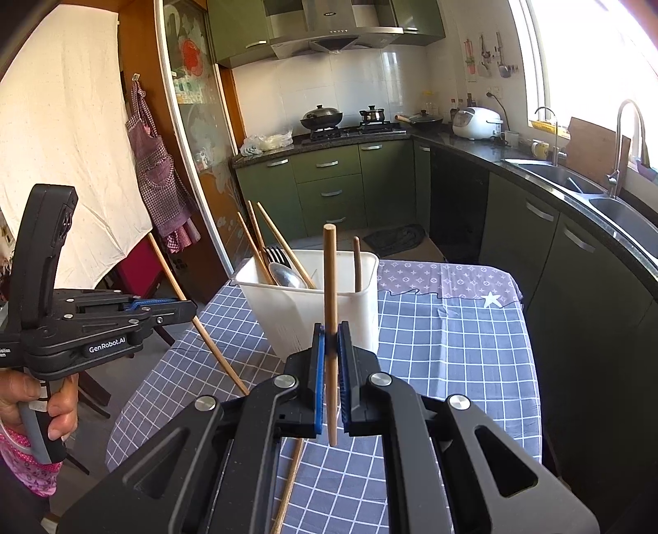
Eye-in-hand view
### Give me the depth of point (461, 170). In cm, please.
104.6 centimetres

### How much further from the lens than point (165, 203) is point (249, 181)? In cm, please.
58.8 centimetres

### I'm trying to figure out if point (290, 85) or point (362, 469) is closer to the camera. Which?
point (362, 469)

